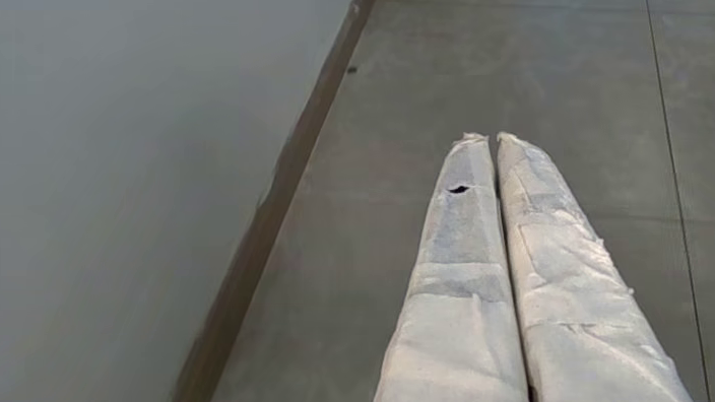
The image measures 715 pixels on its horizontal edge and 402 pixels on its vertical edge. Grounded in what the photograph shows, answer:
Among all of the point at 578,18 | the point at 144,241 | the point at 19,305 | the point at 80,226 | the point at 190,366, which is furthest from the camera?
the point at 578,18

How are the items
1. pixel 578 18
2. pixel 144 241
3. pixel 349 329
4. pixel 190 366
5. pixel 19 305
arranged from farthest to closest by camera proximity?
pixel 578 18
pixel 349 329
pixel 190 366
pixel 144 241
pixel 19 305

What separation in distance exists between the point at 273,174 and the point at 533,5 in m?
0.748

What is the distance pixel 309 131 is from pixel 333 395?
1.544 feet

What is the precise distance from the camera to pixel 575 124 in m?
1.111

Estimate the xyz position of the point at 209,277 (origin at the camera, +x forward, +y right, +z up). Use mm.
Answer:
(835, -177, -94)

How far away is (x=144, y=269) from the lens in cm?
70.0

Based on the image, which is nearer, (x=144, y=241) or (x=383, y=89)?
(x=144, y=241)

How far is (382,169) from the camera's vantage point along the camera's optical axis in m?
1.086

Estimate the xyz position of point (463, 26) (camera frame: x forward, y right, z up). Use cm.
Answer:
(136.2, 22.3, 36.2)

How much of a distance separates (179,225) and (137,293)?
95 millimetres

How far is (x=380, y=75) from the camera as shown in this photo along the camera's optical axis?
127.3 centimetres

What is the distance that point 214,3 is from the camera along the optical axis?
2.584 feet

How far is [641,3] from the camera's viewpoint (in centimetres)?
136.8

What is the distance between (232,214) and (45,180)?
1.139 feet

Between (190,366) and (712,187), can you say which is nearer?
(190,366)

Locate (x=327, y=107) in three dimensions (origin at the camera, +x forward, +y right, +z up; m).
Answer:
(1.193, -0.050, 0.166)

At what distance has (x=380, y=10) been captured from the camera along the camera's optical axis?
4.719ft

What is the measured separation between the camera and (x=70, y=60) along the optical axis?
0.563 meters

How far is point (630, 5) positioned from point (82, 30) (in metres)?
1.168

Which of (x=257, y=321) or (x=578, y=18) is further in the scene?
(x=578, y=18)

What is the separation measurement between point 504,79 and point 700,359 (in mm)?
633

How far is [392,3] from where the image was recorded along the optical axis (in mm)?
1455
